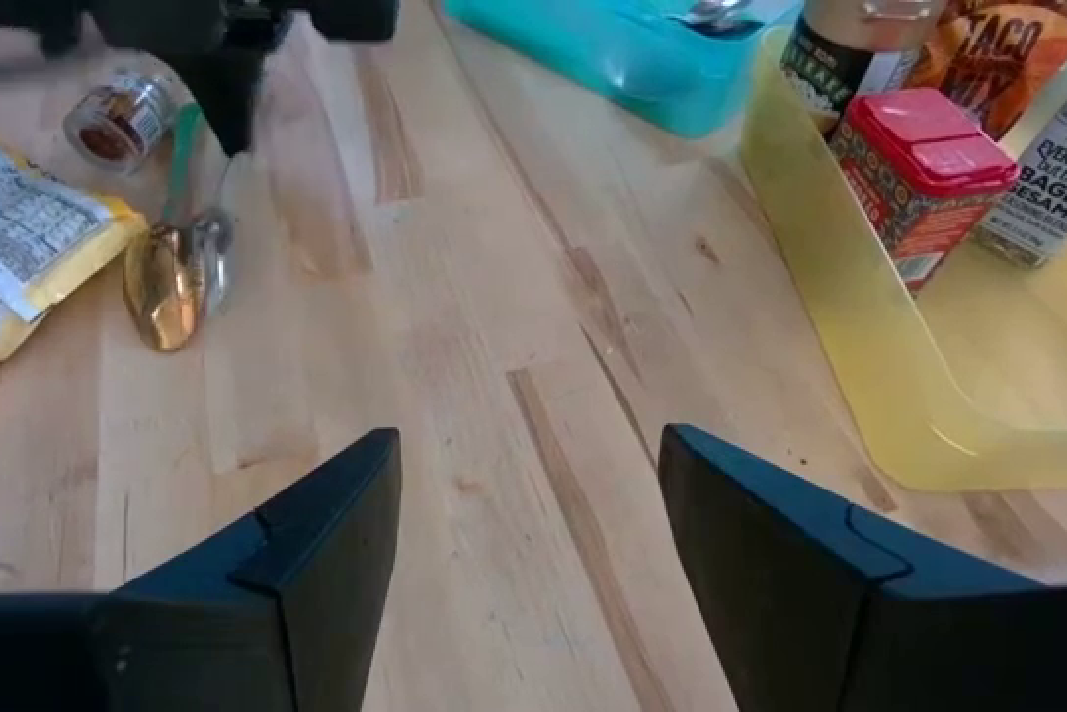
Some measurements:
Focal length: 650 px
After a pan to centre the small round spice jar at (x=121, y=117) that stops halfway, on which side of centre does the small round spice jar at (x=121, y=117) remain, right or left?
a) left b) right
a)
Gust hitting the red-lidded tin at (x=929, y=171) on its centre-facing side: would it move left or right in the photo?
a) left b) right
b)
